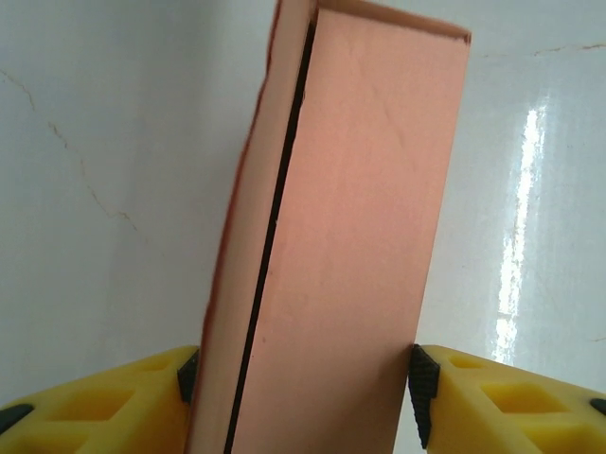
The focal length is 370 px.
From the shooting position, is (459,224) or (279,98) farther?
(459,224)

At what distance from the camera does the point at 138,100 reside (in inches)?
7.96

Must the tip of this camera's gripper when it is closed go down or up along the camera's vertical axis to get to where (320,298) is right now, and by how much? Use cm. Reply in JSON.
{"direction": "up", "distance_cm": 2.0}

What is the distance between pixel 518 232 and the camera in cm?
18.5

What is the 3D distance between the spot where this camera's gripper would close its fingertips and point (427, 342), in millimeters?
114

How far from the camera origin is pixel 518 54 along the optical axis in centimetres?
18.8

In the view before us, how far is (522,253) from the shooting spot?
18.5cm

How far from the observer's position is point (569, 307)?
0.182 m

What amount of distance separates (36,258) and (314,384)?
0.641 feet

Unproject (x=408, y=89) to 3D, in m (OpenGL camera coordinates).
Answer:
(0.027, 0.035, -0.094)

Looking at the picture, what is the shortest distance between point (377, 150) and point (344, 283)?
0.035m

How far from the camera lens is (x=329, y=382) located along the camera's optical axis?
0.259 ft

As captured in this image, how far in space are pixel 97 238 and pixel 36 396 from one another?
0.150 metres

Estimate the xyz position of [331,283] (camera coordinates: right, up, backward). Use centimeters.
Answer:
(0.6, -1.2, -7.9)

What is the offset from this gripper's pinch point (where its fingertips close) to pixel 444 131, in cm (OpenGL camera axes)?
(3.5, 5.9, -0.2)

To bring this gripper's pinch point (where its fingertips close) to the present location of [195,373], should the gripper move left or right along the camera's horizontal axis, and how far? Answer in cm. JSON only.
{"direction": "left", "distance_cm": 2.6}

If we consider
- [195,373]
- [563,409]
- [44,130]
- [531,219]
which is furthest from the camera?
[44,130]

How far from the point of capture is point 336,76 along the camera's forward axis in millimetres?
90

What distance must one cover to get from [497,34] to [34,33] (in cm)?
25.3

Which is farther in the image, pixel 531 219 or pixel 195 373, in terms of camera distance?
pixel 531 219

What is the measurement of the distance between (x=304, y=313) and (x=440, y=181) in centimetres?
4.5

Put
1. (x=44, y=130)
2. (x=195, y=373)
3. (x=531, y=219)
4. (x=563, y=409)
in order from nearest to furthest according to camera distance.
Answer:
(x=563, y=409) → (x=195, y=373) → (x=531, y=219) → (x=44, y=130)

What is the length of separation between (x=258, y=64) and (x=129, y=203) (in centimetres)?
10.2

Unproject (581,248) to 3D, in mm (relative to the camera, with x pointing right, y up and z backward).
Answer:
(138, -11, -183)

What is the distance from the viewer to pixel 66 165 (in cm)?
20.4

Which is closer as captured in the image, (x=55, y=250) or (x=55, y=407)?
(x=55, y=407)

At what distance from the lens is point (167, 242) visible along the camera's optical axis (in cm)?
19.8
